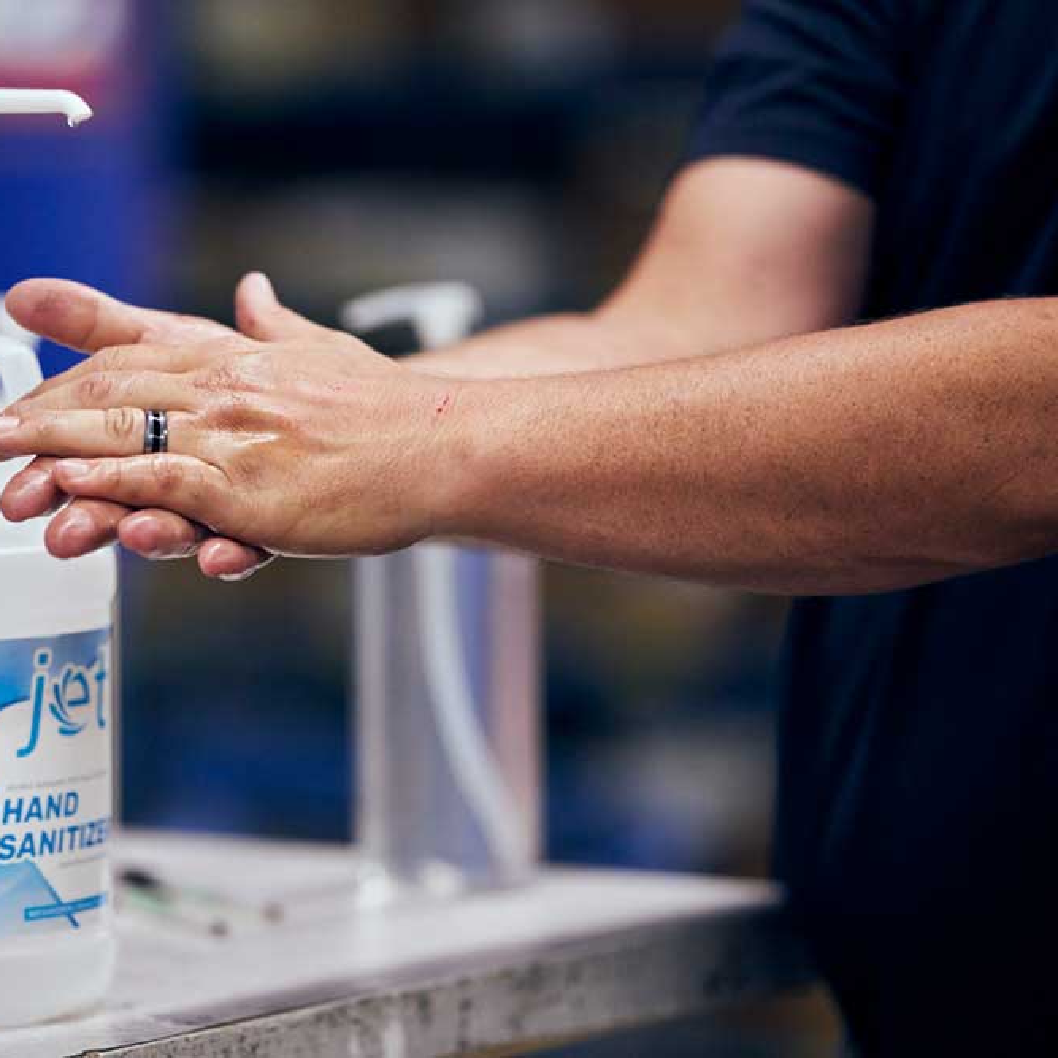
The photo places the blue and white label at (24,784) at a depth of 1.39 m.
